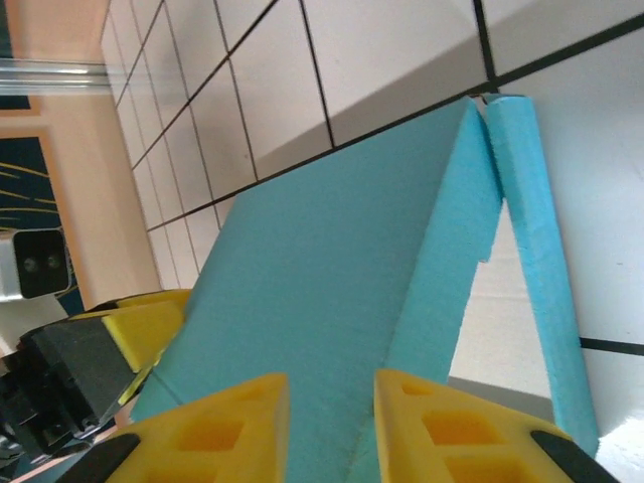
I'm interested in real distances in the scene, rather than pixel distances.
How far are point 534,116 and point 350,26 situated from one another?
0.106m

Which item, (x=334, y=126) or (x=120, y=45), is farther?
(x=120, y=45)

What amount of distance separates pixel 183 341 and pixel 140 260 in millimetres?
572

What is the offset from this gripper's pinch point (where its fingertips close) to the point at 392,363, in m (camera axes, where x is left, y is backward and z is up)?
(-0.016, -0.007, 0.005)

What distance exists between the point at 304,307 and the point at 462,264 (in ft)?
0.175

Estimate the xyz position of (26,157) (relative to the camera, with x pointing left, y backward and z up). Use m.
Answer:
(0.479, -0.638, 0.143)

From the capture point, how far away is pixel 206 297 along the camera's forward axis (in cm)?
22.7

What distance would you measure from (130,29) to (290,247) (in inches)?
18.04

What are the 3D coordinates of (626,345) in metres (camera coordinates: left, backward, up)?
(-0.103, -0.133, -0.034)

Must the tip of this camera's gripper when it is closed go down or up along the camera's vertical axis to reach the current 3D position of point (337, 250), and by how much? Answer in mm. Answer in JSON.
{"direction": "up", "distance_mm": 33}

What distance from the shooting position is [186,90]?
1.255 ft

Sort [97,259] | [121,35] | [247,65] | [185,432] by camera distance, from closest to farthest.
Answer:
[185,432]
[247,65]
[121,35]
[97,259]

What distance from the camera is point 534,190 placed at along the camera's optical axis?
0.134 m

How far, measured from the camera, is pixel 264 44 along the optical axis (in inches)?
10.30

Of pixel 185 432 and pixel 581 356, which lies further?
pixel 581 356

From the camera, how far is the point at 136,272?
2.362 ft

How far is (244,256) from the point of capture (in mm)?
220

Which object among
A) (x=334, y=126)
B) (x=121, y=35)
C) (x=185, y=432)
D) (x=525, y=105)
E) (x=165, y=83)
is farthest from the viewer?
(x=121, y=35)

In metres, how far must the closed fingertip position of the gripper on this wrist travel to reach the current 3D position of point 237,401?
0.026

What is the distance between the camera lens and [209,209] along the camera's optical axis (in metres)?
0.407

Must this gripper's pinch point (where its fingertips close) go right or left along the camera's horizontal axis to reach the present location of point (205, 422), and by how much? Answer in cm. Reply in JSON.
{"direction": "left", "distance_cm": 2.3}

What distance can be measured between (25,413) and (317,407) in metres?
0.194

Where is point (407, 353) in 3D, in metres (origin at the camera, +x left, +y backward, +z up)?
(-0.022, -0.103, -0.028)

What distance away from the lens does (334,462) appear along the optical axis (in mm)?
92

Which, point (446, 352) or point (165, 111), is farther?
point (165, 111)

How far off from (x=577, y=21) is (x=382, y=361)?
121mm

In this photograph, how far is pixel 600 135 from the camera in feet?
0.411
